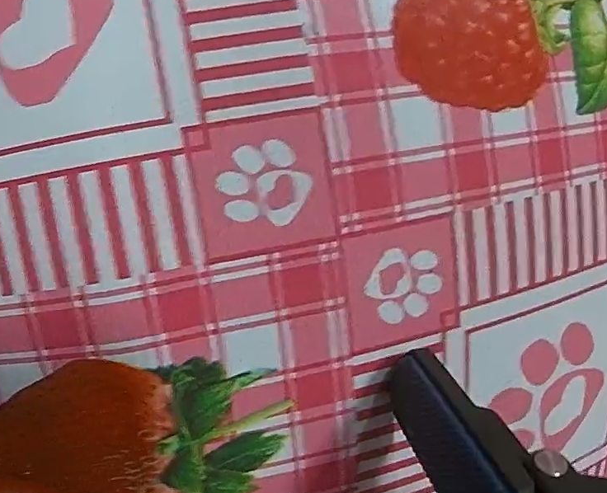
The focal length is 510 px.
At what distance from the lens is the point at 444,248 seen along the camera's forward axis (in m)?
0.125

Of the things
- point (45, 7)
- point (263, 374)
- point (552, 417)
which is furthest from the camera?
point (552, 417)

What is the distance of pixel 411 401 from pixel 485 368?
1.28 inches

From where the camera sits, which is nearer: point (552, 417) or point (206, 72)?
point (206, 72)

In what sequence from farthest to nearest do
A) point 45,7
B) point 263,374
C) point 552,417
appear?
point 552,417 → point 263,374 → point 45,7

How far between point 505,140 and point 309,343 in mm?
72

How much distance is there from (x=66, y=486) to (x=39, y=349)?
39 millimetres

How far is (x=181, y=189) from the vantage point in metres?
0.108

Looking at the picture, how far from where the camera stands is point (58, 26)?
0.096m

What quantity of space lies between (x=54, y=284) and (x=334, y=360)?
6.9 centimetres

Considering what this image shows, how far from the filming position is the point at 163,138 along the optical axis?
106 mm

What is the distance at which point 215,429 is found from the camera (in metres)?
0.118

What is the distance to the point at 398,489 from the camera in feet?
0.439

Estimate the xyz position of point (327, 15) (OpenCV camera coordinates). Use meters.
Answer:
(0.008, -0.053, 0.110)

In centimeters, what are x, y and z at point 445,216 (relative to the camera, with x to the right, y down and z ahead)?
(3.6, -0.7, 12.3)

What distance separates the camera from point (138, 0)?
100 mm

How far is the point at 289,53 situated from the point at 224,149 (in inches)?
1.05

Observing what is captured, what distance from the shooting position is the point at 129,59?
10.1 centimetres

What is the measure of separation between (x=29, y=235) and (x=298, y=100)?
6.8cm

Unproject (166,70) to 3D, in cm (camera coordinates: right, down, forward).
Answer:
(-2.9, -3.9, 10.4)

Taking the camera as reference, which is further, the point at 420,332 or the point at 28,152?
the point at 420,332

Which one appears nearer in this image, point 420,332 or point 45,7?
point 45,7

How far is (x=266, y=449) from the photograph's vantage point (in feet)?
0.403
